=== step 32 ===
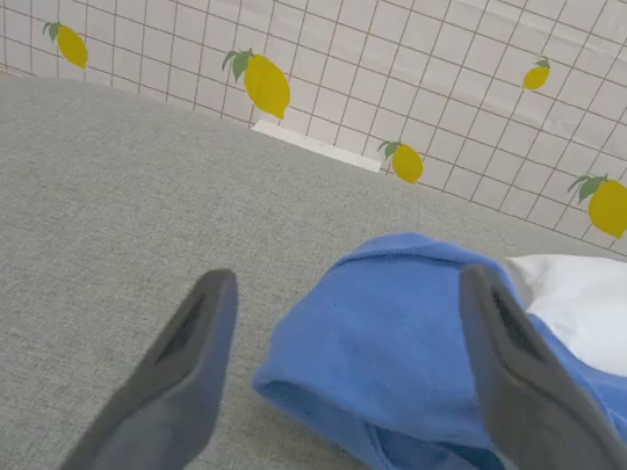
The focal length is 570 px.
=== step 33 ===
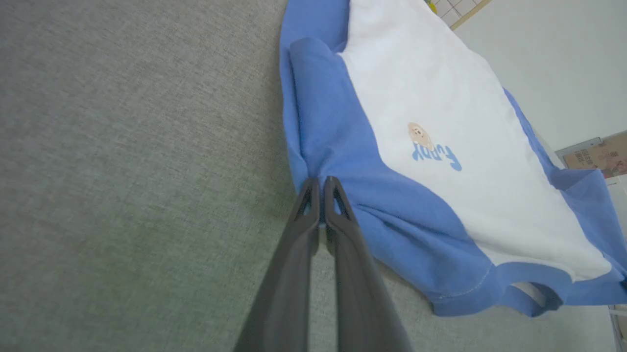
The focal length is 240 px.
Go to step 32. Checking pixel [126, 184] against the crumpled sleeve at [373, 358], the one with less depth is the crumpled sleeve at [373, 358].
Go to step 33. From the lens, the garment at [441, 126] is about 231 millimetres away.
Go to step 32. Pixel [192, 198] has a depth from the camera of 336 millimetres.
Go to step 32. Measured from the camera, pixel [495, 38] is 812 millimetres away.
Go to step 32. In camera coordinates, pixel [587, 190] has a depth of 895 millimetres.
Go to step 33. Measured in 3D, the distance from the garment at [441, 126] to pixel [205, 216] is 220 millimetres.
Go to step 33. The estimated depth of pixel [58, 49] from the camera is 100 millimetres.
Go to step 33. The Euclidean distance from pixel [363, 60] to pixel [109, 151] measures 177 millimetres.
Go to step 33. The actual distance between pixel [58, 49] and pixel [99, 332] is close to 121 millimetres.
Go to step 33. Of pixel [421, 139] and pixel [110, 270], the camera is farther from pixel [421, 139].
